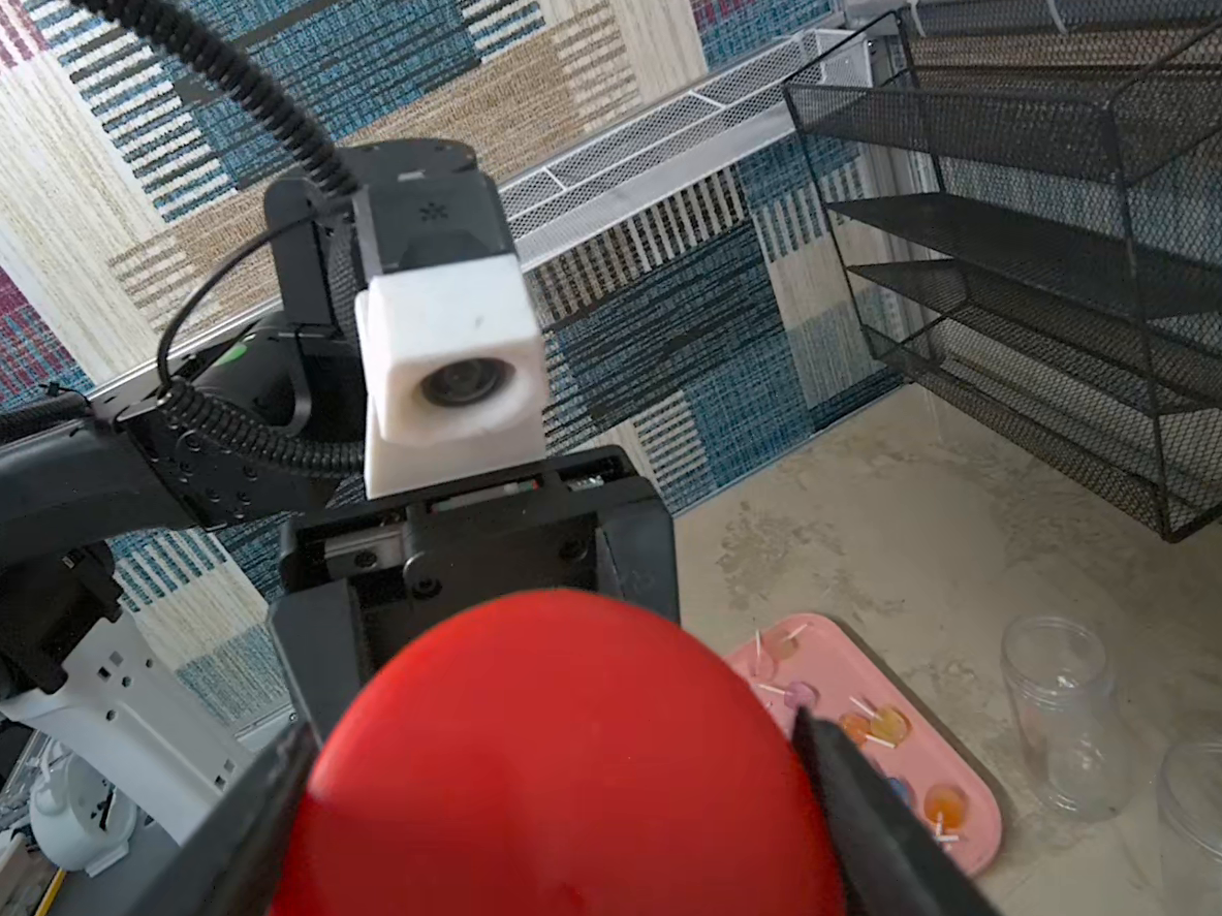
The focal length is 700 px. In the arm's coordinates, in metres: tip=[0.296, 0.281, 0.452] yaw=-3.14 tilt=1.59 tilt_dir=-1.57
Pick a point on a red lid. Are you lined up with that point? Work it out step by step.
Red lid: pixel (560, 827)
Going straight down, the gripper lands at: (562, 772)
Error right in the image ≈ 0.005 m
Error up in the image ≈ -0.016 m
Image right, in the arm's axes = (cos(yaw), sin(yaw)) = (cos(-3.14), sin(-3.14)) = (-1.000, -0.002)
Image up, in the arm's axes = (-sin(yaw), cos(yaw)) = (0.002, -1.000)
Move = error right × image right + error up × image up = 0.005 × (-1.000, -0.002) + (-0.016) × (0.002, -1.000) = (-0.005, 0.016) m
New position = tip + move = (0.296, 0.281) + (-0.005, 0.016) = (0.291, 0.297) m
Distance to move = √((-0.005)² + 0.016²) = 0.017 m
Lined up (within 0.02 m)? 0.017 < 0.02, so yes
